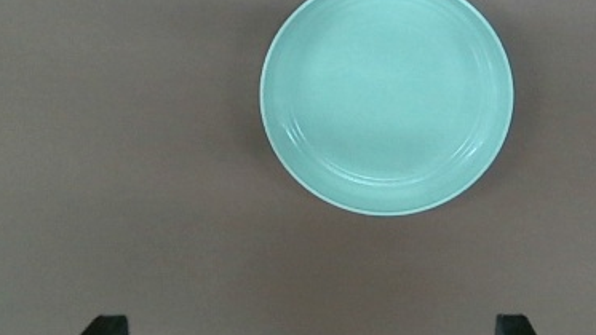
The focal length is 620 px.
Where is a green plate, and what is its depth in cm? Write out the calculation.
Position in the image: (385, 86)
Edges: (261, 94), (512, 94)
Apparent size = 512 − 261 = 251 px
Physical size ≈ 19.6 cm
Depth = focal length × physical size ÷ apparent size = 620 × 19.6 ÷ 251 = 48.4 cm
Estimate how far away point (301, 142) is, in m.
0.51
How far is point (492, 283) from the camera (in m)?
0.56
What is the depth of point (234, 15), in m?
0.50
